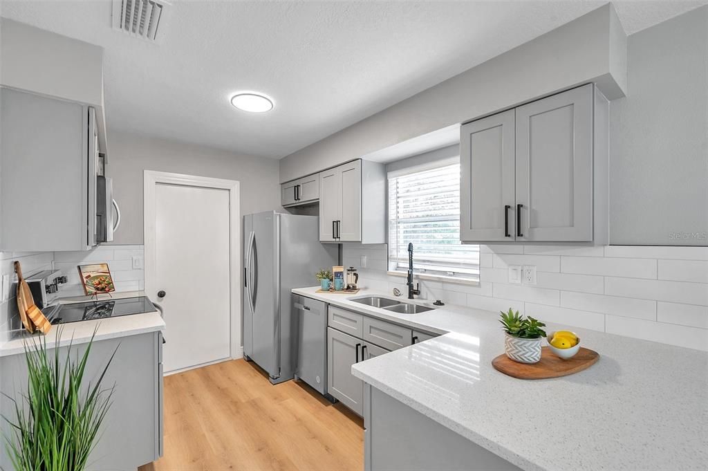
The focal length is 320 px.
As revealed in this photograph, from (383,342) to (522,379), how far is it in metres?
1.15

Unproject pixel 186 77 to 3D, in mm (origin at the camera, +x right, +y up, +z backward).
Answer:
(-1070, 1006, -2055)

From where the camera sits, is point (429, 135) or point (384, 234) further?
point (384, 234)

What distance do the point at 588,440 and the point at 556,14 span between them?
5.70 feet

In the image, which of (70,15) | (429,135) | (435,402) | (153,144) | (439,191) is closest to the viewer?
(435,402)

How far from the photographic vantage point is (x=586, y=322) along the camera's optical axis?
179cm

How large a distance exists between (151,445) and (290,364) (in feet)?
4.69

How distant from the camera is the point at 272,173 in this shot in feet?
13.5

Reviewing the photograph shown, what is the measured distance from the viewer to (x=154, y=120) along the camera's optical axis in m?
2.79

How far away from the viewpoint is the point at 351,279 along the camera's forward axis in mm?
3270

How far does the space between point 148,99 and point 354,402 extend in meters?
2.73

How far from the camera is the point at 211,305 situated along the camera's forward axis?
363 centimetres

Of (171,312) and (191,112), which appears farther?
(171,312)

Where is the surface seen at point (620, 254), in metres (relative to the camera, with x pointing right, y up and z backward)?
(1.38, -0.10, -1.67)

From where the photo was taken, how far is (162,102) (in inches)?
95.3

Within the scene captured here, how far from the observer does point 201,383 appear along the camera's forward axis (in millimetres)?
3148

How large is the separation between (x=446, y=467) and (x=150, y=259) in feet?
10.7

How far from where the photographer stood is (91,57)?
169 centimetres

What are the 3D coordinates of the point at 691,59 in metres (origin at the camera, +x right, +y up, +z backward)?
(1.55, 0.81, -1.47)

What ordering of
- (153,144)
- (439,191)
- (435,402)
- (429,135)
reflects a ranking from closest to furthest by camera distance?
(435,402) < (429,135) < (439,191) < (153,144)

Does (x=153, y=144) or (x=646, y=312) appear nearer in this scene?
(x=646, y=312)

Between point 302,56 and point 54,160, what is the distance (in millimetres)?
1390

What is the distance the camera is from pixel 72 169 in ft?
5.44
